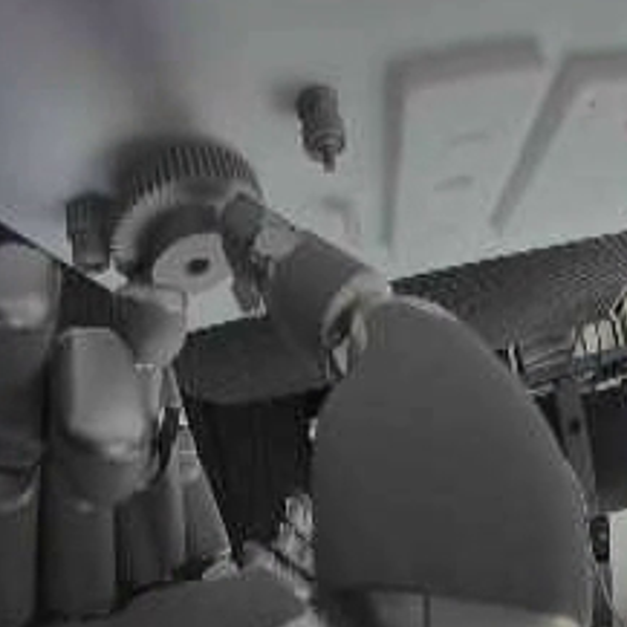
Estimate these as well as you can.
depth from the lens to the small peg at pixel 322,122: 113 millimetres
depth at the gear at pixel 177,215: 126 millimetres
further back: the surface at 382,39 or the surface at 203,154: the surface at 203,154
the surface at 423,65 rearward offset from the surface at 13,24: 44 millimetres
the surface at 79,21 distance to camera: 75 millimetres
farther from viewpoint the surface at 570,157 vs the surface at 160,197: the surface at 570,157
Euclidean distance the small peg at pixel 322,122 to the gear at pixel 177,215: 54 millimetres
